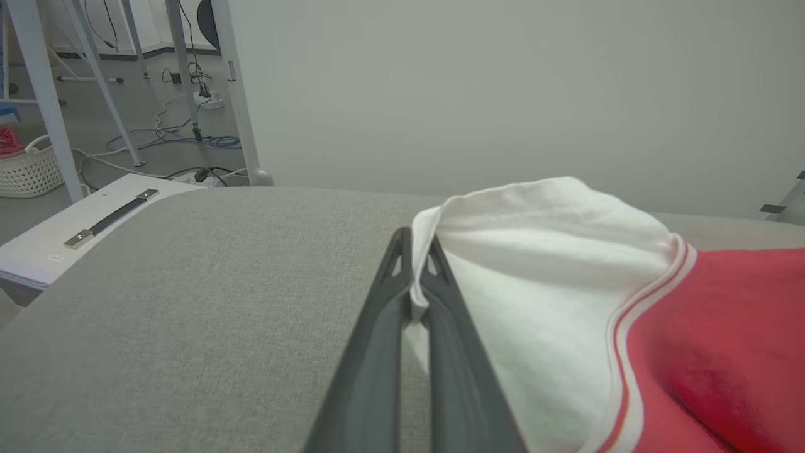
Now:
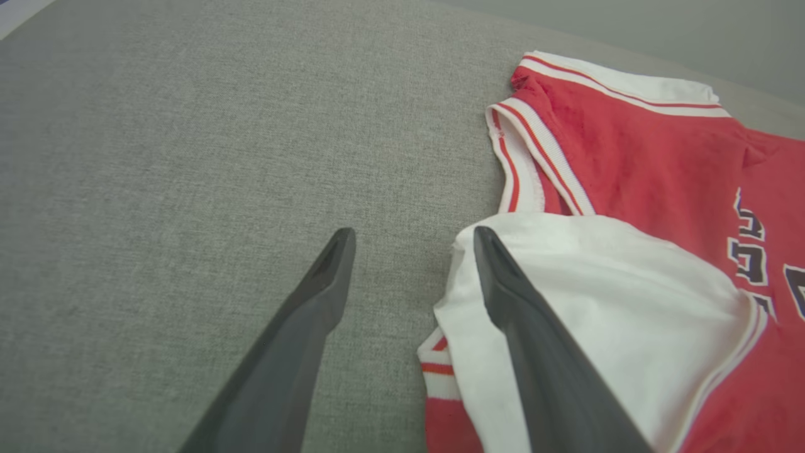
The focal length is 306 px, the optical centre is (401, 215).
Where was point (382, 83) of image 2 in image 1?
[355, 272]
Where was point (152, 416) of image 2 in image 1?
out of view
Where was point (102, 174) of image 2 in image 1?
[155, 367]
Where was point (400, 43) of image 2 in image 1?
[368, 238]
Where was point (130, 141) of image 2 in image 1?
[176, 339]
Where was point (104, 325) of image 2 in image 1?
out of view
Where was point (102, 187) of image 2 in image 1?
[154, 377]
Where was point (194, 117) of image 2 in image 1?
[222, 316]
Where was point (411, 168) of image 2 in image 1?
hidden
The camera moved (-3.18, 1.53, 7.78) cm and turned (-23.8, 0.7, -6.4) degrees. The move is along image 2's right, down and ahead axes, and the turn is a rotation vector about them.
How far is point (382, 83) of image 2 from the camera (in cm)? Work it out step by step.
Same point in image 1: (355, 272)
Lens distortion: small
Corrected for the turn = (355, 272) rotated by (23.8, -0.7, 6.4) degrees = (352, 137)
Parallax in y = 137 - 83 = 54 px
Pixels from centre = 137 - 215 = -78 px
Depth = (focal length · move down - pixels from centre · move ahead) / parallax = (306 · 1.53 - (-78) · 7.78) / 54 = (468.18 - (-606.84)) / 54 = 1075.02 / 54 = 19.9 cm
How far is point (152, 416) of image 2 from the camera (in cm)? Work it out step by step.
Same point in image 1: out of view, so can't triangulate
Estimated depth ≈ 10.3 cm
